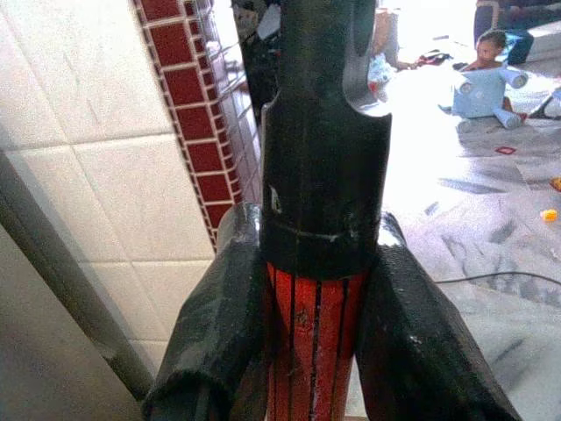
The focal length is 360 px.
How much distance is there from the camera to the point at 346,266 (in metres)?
0.066

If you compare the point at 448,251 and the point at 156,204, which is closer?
the point at 156,204

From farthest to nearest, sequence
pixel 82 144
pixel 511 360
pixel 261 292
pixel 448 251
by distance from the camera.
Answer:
pixel 448 251 → pixel 511 360 → pixel 82 144 → pixel 261 292

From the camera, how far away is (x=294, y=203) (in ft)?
0.205

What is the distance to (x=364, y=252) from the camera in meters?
0.067

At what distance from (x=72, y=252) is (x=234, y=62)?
45.6cm

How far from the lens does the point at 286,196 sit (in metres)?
0.063

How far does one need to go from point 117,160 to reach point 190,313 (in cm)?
51.5

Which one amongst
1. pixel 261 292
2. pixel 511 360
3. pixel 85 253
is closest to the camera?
pixel 261 292

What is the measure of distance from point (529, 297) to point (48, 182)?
1185 millimetres

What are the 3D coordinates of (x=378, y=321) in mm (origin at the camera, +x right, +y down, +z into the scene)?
(17, 20, 65)

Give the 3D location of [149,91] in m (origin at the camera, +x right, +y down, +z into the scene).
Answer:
(-0.165, -0.145, 0.443)

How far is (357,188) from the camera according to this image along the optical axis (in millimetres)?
61

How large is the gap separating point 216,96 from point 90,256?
421 mm

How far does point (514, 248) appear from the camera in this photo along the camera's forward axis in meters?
1.155

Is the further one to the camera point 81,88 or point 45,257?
point 45,257

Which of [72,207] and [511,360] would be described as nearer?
[72,207]

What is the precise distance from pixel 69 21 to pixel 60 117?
0.439 feet

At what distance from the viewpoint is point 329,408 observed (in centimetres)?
8.6

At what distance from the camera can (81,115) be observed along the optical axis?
0.481 m

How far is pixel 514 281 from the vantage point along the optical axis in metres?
1.050

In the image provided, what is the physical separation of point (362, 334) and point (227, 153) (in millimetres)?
415

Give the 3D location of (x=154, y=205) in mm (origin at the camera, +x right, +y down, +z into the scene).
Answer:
(-198, -5, 553)
